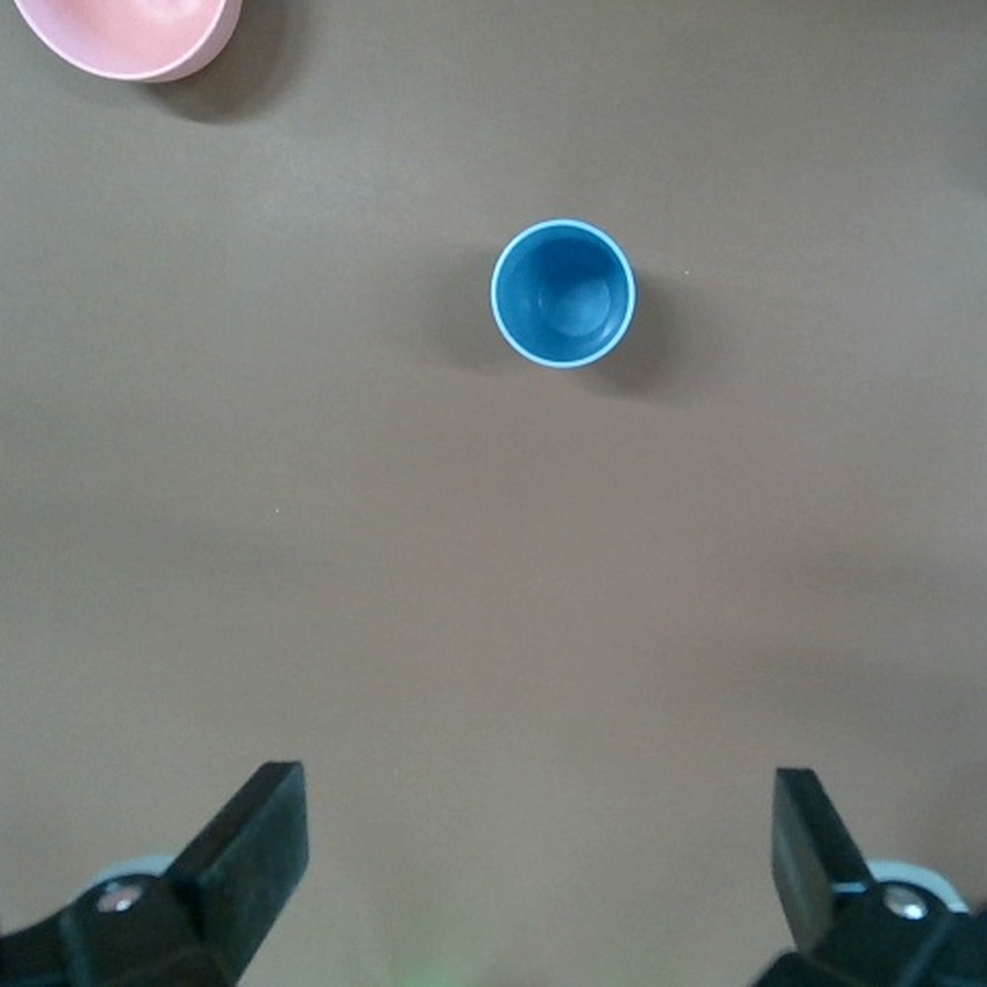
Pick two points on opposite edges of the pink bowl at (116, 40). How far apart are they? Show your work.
Real size ≈ 10.3 cm
Opposite edges: (44, 41), (227, 41)
Size in pixels = 227 - 44 = 183 px
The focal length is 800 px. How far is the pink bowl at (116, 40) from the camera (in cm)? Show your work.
Distance from the camera = focal length · real size / size in pixels = 800 · 10.3 / 183 = 45.0 cm
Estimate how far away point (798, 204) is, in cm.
51.9
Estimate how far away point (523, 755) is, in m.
0.613
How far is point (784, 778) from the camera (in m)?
0.145
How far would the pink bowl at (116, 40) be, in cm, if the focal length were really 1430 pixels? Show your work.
Distance from the camera = focal length · real size / size in pixels = 1430 · 10.3 / 183 = 80.5 cm
